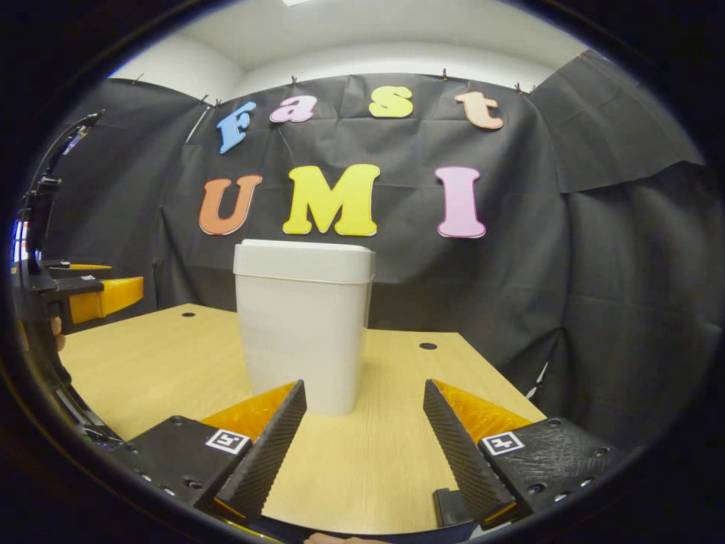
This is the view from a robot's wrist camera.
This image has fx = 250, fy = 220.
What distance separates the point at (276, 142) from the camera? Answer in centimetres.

Roughly 86.9 cm

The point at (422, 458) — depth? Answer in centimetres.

Roughly 22.5 cm

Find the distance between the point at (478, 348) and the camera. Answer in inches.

Roughly 30.2 in

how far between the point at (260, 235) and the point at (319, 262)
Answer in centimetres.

Roughly 68.6 cm

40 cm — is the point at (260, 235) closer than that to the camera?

No

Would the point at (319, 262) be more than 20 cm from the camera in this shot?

Yes

